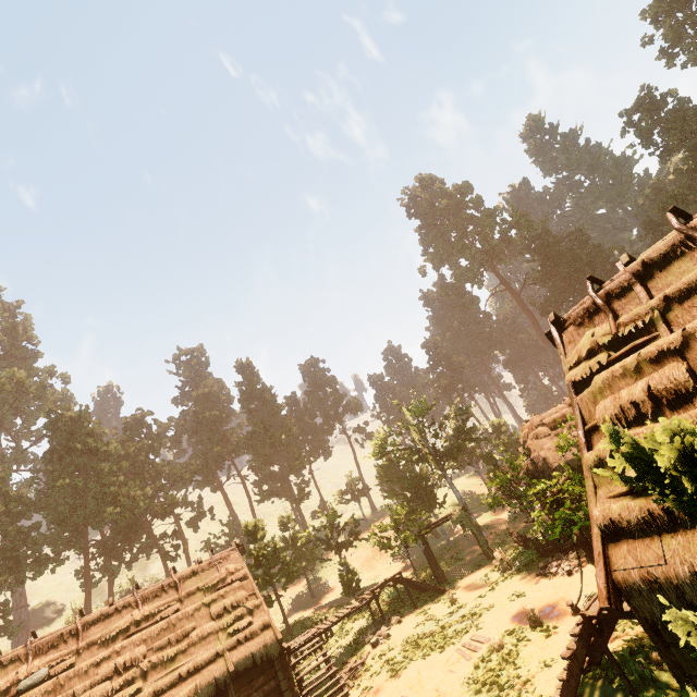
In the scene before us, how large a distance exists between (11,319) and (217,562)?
204 feet

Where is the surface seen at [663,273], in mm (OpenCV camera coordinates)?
(6382, -1510, 7055)

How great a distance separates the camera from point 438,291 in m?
72.5

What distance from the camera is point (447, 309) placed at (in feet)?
229

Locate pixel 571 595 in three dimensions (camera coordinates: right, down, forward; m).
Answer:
(8.73, 9.67, 13.66)

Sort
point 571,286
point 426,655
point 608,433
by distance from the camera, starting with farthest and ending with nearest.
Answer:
point 571,286
point 426,655
point 608,433

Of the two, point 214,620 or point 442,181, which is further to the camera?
point 442,181

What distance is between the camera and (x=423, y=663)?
13867 millimetres

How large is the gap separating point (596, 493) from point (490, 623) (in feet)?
40.8

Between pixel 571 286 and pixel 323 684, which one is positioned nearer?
pixel 323 684

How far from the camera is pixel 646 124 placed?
49.7 metres

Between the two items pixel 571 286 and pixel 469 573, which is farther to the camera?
pixel 571 286

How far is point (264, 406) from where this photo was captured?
59812 mm

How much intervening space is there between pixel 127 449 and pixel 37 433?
2339 centimetres

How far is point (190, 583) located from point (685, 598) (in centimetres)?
2035

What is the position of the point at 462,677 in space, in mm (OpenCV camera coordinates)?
(3903, 11299, 11953)

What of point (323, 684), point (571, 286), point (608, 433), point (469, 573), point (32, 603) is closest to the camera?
point (608, 433)

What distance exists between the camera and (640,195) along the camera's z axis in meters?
71.2

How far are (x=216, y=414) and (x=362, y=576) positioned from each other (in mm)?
31885

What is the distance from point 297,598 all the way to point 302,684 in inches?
1008

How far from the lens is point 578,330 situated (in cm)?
858

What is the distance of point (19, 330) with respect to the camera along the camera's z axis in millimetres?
56688

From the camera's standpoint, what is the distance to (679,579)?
4.60 metres
